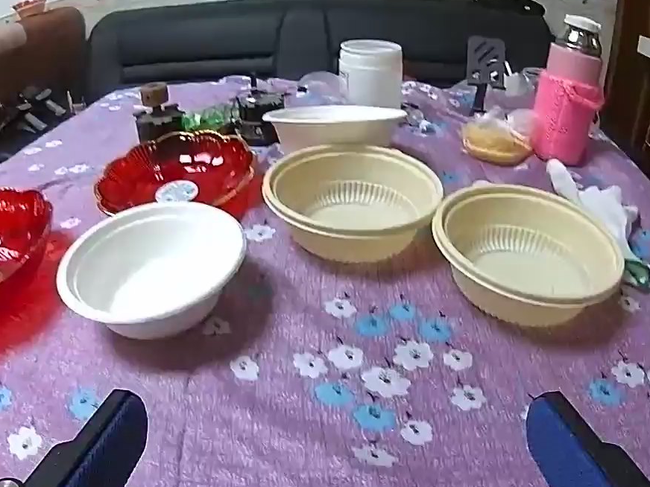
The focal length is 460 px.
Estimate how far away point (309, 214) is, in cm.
41.4
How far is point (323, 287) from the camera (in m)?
0.335
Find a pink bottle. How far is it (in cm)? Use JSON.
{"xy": [567, 103], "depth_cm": 46.9}
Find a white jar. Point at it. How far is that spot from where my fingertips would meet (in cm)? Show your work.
Where the fingertips would meet: at (340, 386), depth ≈ 12.9 cm
White jar: at (370, 69), depth ≈ 54.8 cm
Ahead = object depth − fingertip depth = 54.8 − 12.9 = 41.9 cm
Right of the fingertips ≈ 4.2 cm
Down from the fingertips ≈ -27.9 cm
Total distance = √(ahead² + right² + down²) = √(41.9² + 4.2² + (-27.9)²) = 50.5 cm
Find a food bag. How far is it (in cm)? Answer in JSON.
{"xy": [496, 140], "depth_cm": 50.8}
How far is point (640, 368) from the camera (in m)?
0.263
